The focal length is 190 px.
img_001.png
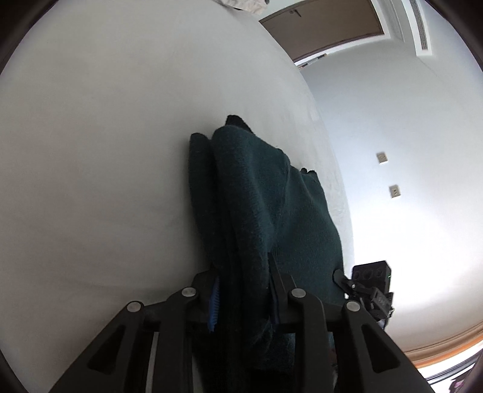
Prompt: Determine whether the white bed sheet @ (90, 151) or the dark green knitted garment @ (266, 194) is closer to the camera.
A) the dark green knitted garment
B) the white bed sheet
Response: B

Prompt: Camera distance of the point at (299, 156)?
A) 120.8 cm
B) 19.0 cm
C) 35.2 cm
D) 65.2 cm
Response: C

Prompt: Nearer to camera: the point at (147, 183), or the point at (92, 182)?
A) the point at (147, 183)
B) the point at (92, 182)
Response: B

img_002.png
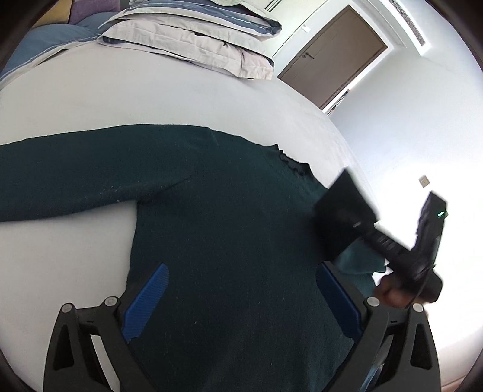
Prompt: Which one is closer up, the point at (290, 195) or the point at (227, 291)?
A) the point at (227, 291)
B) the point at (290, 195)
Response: A

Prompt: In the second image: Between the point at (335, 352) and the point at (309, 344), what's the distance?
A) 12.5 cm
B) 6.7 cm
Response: B

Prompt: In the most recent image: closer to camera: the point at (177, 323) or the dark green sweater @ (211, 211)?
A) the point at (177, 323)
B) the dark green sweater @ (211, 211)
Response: A

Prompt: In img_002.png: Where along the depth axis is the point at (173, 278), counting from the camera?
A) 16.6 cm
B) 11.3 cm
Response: A

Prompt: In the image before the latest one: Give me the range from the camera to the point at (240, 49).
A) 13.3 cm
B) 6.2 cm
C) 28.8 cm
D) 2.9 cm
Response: C

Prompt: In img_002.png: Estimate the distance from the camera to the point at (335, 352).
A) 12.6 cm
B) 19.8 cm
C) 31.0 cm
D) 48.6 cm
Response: B

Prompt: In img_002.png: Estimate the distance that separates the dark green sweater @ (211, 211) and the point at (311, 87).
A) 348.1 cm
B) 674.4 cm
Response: A

